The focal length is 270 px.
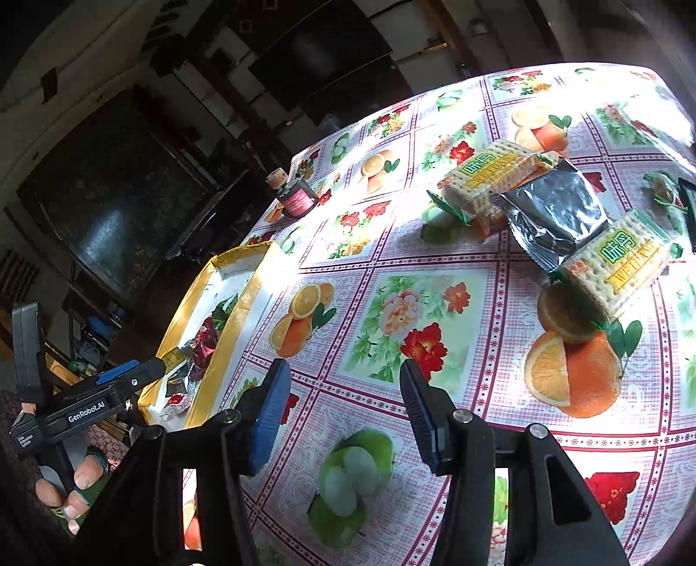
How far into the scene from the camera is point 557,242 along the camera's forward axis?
13.3 centimetres

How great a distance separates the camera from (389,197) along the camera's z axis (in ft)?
1.037

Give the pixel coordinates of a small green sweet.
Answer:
(661, 190)

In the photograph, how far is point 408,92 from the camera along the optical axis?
5.795 feet

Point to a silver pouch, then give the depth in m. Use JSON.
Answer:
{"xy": [557, 218], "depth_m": 0.132}

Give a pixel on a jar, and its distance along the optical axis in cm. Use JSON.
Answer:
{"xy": [296, 196], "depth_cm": 41.6}

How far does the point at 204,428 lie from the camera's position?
2.74 inches

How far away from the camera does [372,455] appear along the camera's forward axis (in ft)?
0.473

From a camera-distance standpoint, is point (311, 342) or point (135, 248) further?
point (135, 248)

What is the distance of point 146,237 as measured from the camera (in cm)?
237.9

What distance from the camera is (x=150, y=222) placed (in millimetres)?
2407

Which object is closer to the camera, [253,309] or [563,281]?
[563,281]

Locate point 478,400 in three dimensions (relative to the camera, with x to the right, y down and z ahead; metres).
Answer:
(0.076, 0.060, 0.130)

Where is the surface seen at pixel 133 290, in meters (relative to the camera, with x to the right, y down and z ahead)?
(-2.290, -0.047, 2.242)

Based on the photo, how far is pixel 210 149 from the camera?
281.8 centimetres

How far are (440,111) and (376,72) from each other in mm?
2105

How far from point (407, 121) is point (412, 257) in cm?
27.6

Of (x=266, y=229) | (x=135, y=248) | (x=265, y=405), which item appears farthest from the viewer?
(x=135, y=248)

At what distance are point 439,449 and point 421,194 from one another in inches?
10.74

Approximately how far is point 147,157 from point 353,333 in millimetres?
3614
